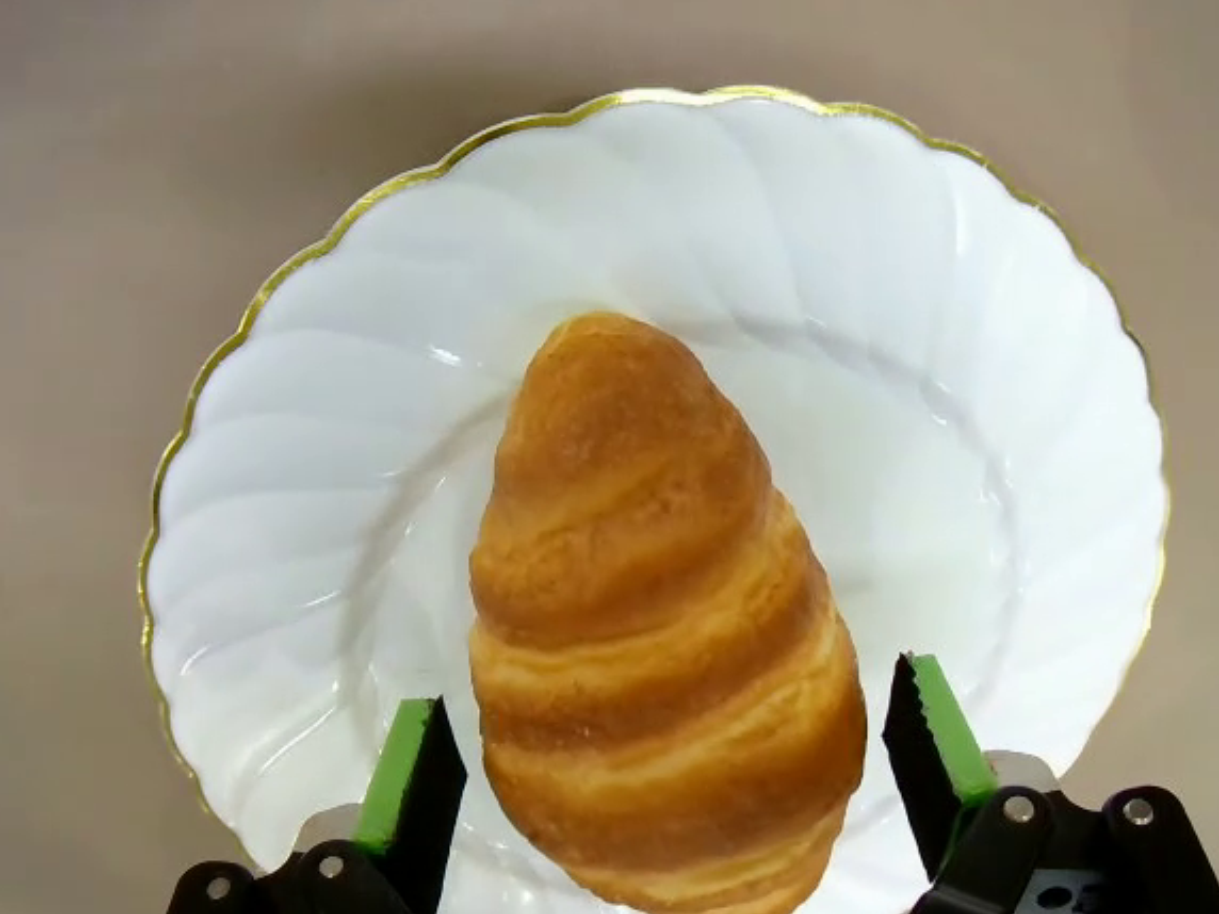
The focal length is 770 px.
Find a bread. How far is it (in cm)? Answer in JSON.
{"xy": [659, 599], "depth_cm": 10.9}
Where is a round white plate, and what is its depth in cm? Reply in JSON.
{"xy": [947, 344], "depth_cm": 12.7}
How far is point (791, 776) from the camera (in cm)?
11.3
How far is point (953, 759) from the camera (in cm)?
10.3
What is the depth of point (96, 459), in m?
0.127
